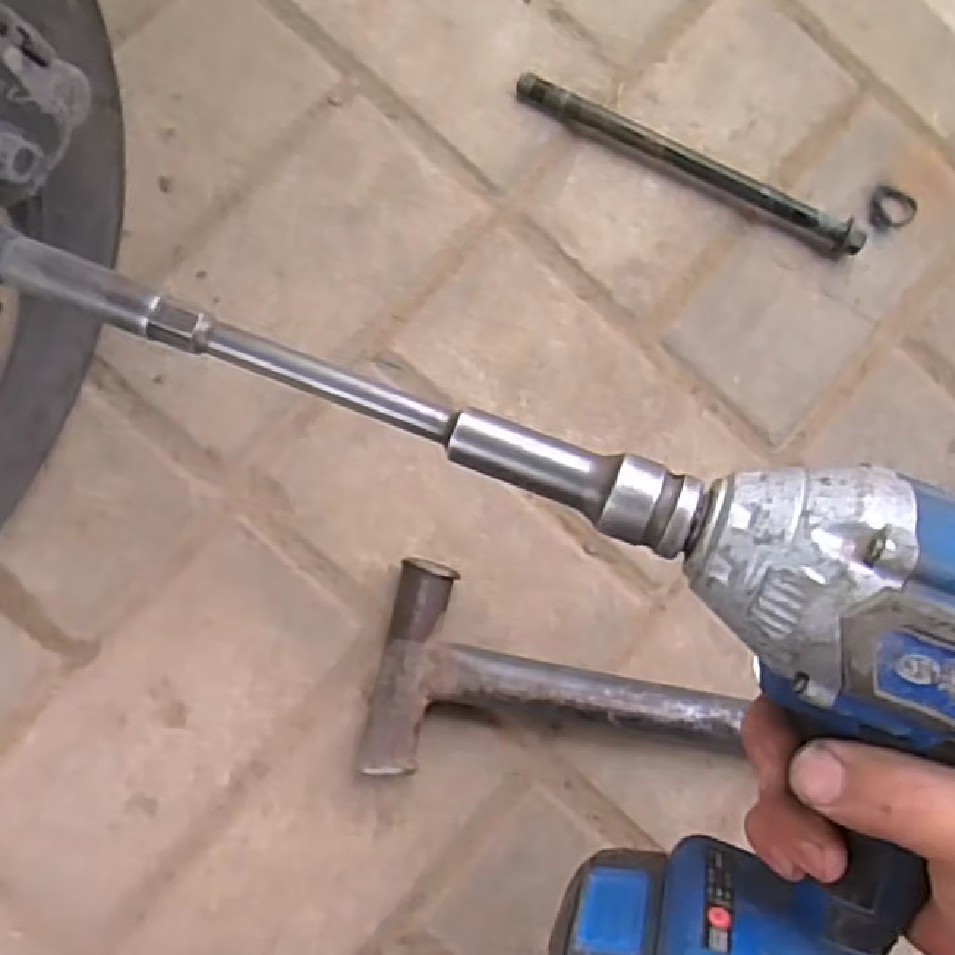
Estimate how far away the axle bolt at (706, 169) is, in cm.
48.7
